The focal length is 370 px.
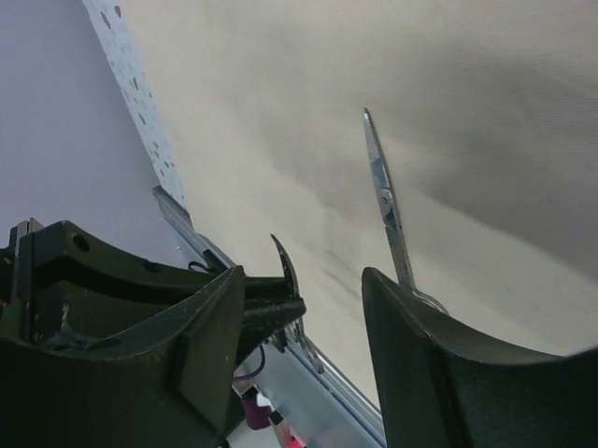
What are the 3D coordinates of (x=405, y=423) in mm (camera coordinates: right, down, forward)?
(23, 45, 85)

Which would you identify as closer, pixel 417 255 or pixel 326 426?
pixel 417 255

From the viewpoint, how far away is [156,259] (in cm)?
77.7

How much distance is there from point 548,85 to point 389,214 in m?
0.097

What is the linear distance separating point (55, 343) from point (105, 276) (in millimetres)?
35

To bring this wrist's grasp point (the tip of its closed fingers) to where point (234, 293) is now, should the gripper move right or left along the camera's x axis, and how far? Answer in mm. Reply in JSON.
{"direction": "left", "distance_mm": 23}

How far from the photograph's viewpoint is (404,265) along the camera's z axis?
0.207 metres

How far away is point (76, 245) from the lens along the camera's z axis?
142 millimetres

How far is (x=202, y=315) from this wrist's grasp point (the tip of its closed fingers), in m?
0.062

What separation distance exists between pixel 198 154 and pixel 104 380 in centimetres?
36.4

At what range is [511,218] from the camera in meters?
0.139

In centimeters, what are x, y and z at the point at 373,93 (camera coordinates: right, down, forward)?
(2.9, -6.0, 16.1)

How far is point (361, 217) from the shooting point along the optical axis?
0.710 feet

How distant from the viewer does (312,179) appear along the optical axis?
0.237 metres

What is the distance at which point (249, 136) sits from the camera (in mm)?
276

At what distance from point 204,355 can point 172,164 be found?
1.494ft

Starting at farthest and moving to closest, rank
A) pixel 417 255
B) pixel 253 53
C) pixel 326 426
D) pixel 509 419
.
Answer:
pixel 326 426 > pixel 253 53 > pixel 417 255 > pixel 509 419

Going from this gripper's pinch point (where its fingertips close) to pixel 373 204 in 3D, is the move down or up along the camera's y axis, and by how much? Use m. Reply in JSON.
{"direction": "up", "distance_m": 0.032}

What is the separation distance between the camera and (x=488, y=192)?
0.464 ft

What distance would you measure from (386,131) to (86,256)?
13.4 cm

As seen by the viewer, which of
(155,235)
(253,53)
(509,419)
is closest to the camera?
(509,419)

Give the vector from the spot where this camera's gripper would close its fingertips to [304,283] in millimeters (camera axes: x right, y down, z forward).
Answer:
(-1, 32, 193)

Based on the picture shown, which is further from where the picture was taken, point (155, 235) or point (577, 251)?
point (155, 235)

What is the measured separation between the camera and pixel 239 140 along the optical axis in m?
0.293

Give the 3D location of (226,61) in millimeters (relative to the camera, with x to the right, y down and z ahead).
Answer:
(-54, -113, 245)

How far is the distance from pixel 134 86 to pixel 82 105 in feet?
0.496

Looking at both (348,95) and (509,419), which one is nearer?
(509,419)
